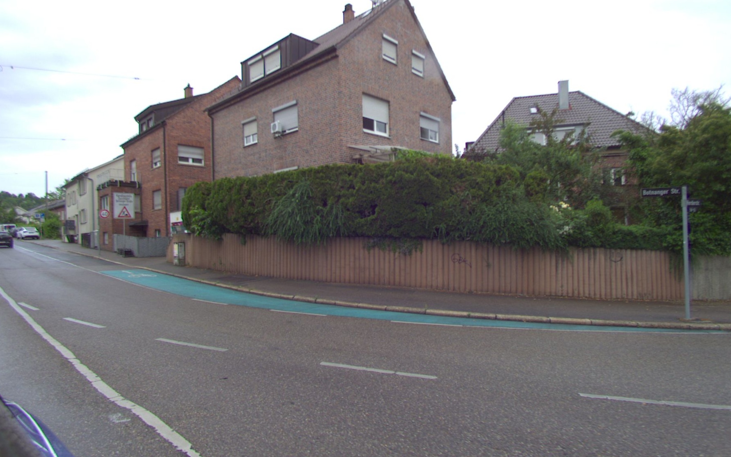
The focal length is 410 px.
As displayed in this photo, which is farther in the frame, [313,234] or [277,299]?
[313,234]

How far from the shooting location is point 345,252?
14.0m

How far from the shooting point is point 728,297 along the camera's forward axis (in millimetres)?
13359

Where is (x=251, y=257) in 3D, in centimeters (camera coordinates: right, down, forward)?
(-452, 111, 1624)

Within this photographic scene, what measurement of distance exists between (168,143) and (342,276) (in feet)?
64.0

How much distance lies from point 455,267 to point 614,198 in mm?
13108

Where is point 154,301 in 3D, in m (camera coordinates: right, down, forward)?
(-5.47, 1.85, 10.63)

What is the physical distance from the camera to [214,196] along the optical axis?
16863 millimetres

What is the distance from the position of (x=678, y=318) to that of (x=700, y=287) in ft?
17.1

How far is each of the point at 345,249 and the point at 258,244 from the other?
13.3ft

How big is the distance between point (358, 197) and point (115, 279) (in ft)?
32.9

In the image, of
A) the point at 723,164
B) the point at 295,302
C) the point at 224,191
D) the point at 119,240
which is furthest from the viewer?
the point at 119,240

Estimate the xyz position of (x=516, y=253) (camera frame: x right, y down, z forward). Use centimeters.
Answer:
(472, 78, 1279)

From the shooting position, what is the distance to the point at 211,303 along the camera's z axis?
10.9 meters

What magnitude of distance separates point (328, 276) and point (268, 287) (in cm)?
206

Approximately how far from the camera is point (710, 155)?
12.1 m

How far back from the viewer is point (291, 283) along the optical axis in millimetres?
14396

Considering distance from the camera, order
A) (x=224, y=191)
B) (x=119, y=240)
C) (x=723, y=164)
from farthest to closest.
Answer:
(x=119, y=240), (x=224, y=191), (x=723, y=164)

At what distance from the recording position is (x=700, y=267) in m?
13.0

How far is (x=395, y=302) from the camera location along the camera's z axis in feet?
35.7

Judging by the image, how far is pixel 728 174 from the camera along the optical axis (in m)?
11.8

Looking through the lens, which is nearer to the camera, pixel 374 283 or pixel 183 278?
pixel 374 283

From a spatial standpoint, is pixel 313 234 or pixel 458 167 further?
pixel 313 234
